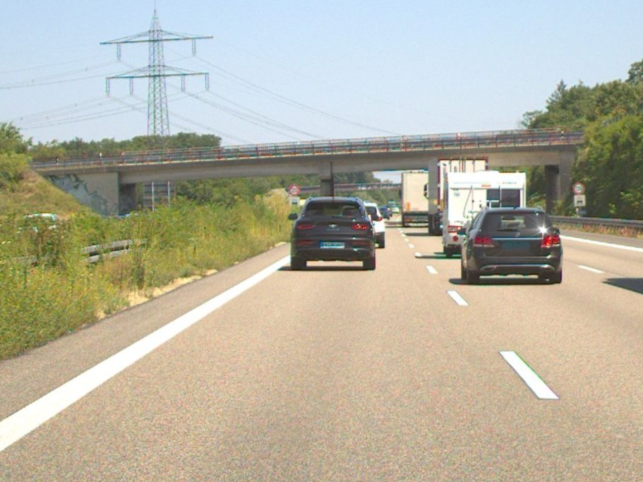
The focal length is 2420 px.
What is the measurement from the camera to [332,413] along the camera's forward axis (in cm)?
1766

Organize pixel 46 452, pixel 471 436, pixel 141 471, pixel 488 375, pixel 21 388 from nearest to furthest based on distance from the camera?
pixel 141 471, pixel 46 452, pixel 471 436, pixel 21 388, pixel 488 375

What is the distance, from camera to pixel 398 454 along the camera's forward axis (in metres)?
14.8

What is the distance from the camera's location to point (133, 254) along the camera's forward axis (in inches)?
1735

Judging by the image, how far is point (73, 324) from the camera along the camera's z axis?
27.3 meters

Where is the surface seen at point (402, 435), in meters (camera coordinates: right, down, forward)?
(0.54, 1.29, 16.14)

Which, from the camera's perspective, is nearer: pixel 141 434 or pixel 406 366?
pixel 141 434

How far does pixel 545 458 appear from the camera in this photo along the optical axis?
1464 cm

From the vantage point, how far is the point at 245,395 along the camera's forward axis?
62.8 feet

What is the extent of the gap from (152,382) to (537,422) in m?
4.82

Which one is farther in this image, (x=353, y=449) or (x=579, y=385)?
(x=579, y=385)

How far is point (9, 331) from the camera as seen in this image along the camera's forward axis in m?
23.6

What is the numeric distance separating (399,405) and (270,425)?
6.17ft

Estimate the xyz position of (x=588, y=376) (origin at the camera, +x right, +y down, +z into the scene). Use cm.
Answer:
(239, 121, 2162)

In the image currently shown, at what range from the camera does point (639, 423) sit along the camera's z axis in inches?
669

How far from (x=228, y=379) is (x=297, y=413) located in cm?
342

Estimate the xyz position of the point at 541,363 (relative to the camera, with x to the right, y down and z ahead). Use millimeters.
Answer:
(2111, 1165, 23227)

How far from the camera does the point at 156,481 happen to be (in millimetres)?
13379

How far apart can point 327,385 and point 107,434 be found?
4330mm

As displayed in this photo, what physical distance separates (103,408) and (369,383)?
3.27 metres

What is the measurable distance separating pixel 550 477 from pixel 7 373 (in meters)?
9.03

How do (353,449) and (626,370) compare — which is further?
(626,370)

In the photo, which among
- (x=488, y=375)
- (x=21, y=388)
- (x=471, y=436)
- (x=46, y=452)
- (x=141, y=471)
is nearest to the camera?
(x=141, y=471)
